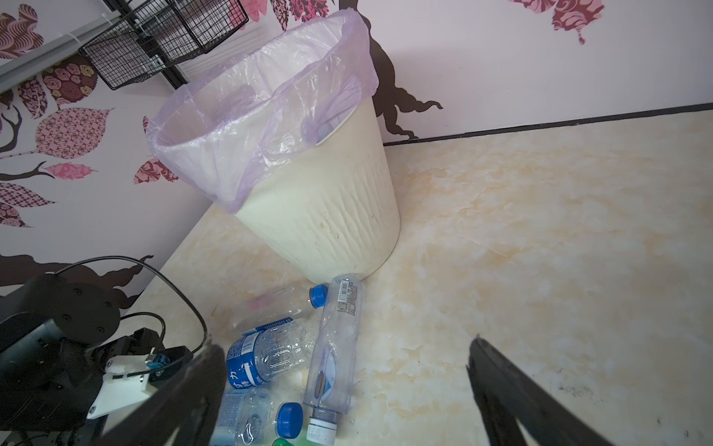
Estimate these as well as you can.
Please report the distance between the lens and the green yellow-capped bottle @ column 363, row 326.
I don't see the green yellow-capped bottle anywhere in the frame.
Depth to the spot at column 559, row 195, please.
37.4cm
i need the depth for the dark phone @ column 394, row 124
There isn't a dark phone in this view.
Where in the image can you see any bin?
column 320, row 216
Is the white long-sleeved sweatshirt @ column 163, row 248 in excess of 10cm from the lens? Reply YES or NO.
I can't see the white long-sleeved sweatshirt here.
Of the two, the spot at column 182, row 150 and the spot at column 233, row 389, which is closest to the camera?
The spot at column 182, row 150
